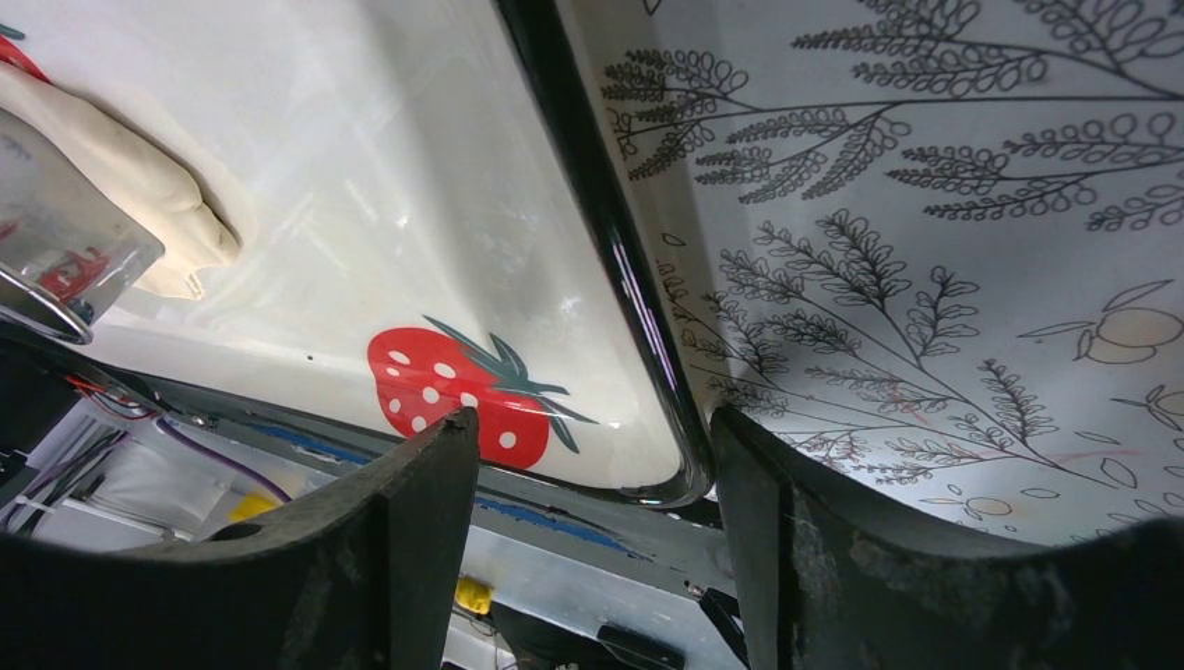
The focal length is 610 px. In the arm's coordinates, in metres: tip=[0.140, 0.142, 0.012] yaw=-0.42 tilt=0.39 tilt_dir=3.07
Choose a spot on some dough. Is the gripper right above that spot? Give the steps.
Dough: at (141, 180)
Going straight down, the gripper lands at: (601, 399)
Gap right in the image ≈ -0.107 m
Gap up in the image ≈ 0.043 m
Image right, in the arm's axes = (cos(yaw), sin(yaw)) = (cos(-0.42), sin(-0.42)) = (0.913, -0.408)
Image up, in the arm's axes = (-sin(yaw), cos(yaw)) = (0.408, 0.913)
Move = gap right × image right + gap up × image up = -0.107 × (0.913, -0.408) + 0.043 × (0.408, 0.913) = (-0.080, 0.083) m
Goal = tip + move = (0.140, 0.142) + (-0.080, 0.083) = (0.060, 0.225) m
Length of the move = √((-0.080)² + 0.083²) = 0.115 m
Lined up (within 0.02 m)? 0.115 ≥ 0.02, so no
